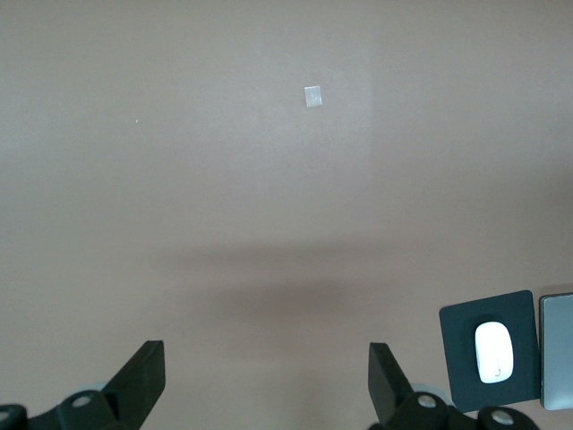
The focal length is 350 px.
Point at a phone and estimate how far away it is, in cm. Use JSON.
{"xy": [556, 306], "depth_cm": 58.0}
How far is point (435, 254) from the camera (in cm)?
57.5
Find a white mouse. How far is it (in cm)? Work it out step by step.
Position in the image: (494, 348)
Endpoints: (491, 321), (497, 382)
Apparent size = sqrt((497 - 491)^2 + (382 - 321)^2) = 61 px
True size: about 10.7 cm
Distance = focal length * true size / apparent size = 350 * 10.7 / 61 = 61.4 cm
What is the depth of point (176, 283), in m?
0.578
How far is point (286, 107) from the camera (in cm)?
54.0
